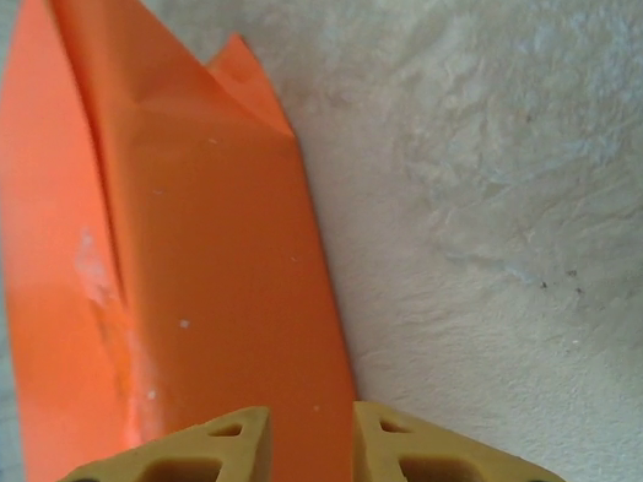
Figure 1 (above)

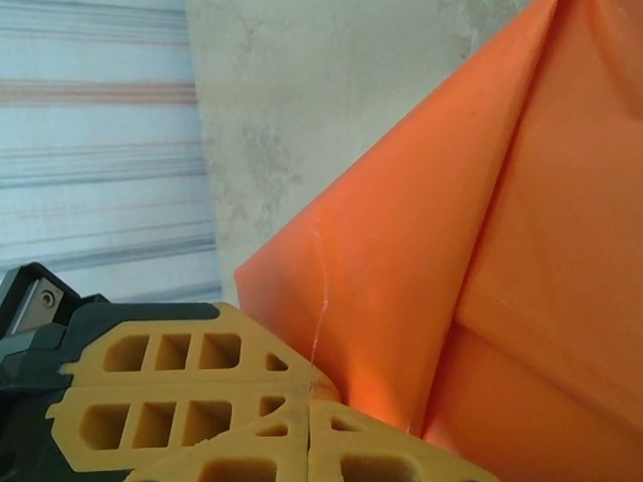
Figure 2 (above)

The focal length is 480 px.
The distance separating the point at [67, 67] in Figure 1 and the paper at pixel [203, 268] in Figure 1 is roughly 2.6 in.
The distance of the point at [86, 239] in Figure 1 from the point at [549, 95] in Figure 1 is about 4.9 in.
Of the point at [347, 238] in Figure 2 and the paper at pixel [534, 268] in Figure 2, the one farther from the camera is the point at [347, 238] in Figure 2.
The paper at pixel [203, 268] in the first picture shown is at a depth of 5.2 in.
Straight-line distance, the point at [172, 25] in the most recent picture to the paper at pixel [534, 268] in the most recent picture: 29.4 in.
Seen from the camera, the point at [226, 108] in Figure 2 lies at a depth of 22.9 in.
